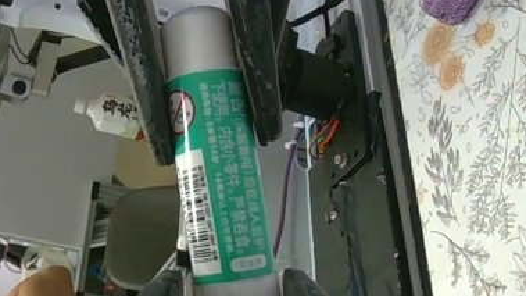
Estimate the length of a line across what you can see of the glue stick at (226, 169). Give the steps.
Actual size ≈ 1.8 cm
Edges: (178, 177), (258, 165)
Size in pixels = √((258 - 178)² + (177 - 165)²) = 81 px
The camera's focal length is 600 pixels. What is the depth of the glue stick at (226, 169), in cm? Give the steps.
Depth = focal length × actual size / size in pixels = 600 × 1.8 / 81 = 13.3 cm
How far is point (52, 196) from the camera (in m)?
2.58
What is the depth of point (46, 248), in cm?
255.9
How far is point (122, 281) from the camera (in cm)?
173.9
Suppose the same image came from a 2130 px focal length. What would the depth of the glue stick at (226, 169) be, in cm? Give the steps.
Depth = focal length × actual size / size in pixels = 2130 × 1.8 / 81 = 47.3 cm
